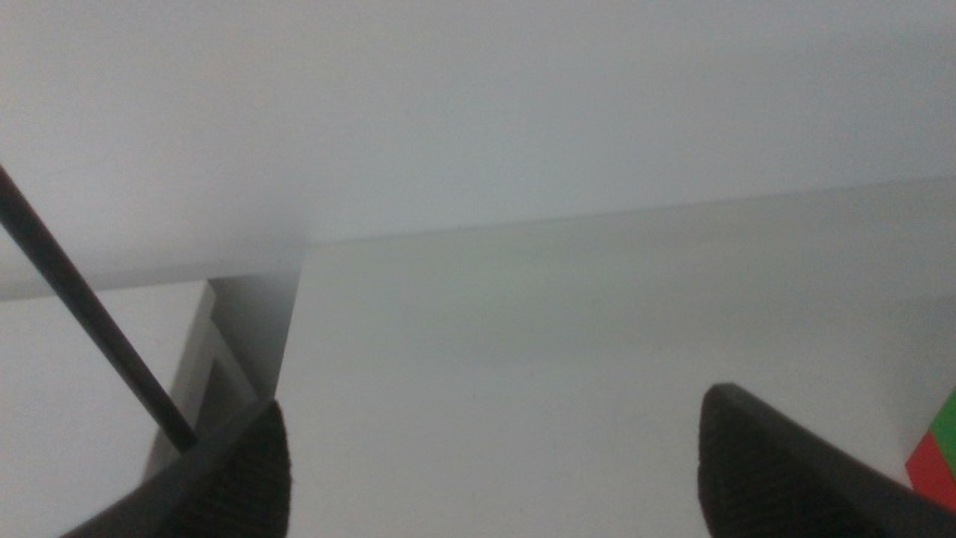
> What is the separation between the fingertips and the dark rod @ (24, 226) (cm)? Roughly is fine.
38 centimeters
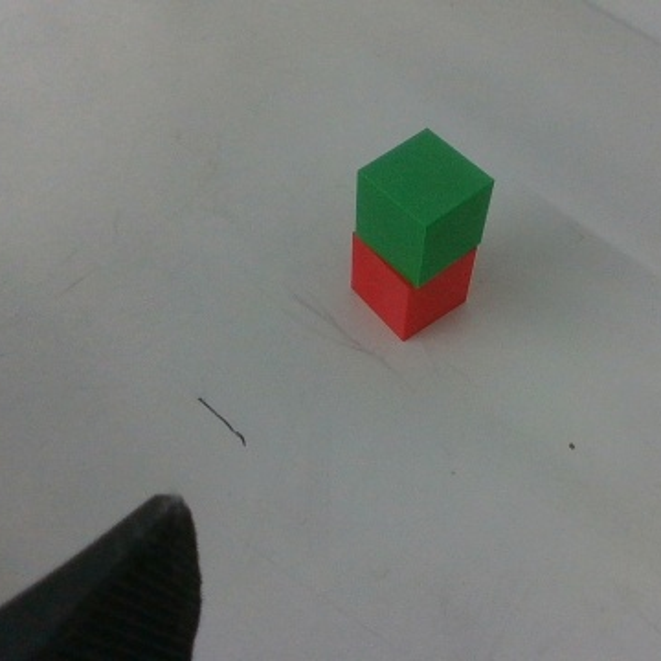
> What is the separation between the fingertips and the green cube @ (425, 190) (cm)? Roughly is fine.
31 centimeters
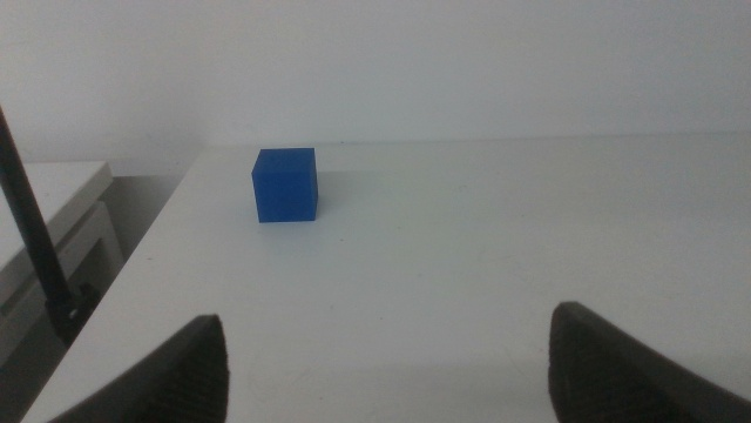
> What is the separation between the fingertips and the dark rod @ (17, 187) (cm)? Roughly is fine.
42 centimeters
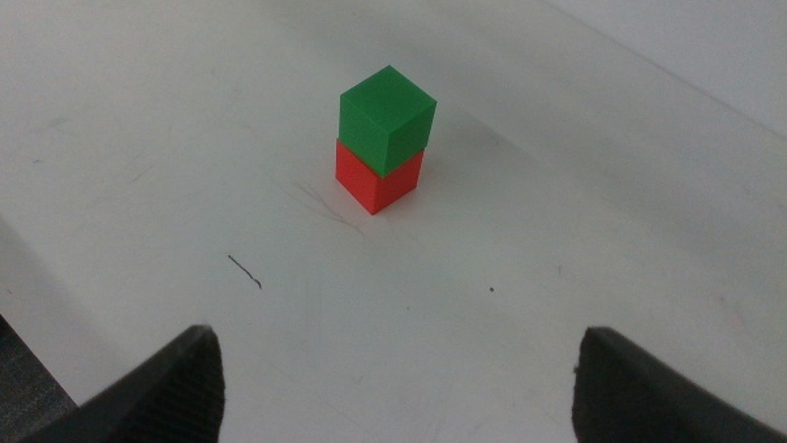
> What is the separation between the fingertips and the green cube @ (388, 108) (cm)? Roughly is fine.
31 centimeters
